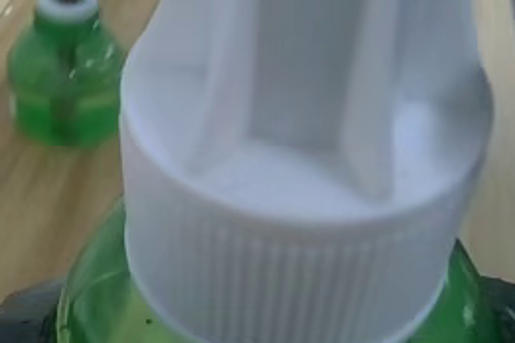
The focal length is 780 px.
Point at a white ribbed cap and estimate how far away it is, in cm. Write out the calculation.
Position in the image: (304, 127)
Edges: (125, 71), (480, 71)
Size in the image = 480 - 125 = 355 px
Real size: about 2.6 cm
Distance = focal length * real size / size in the image = 780 * 2.6 / 355 = 5.7 cm
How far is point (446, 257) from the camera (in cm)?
6.1
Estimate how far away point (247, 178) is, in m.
0.054
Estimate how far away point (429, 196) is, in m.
0.054
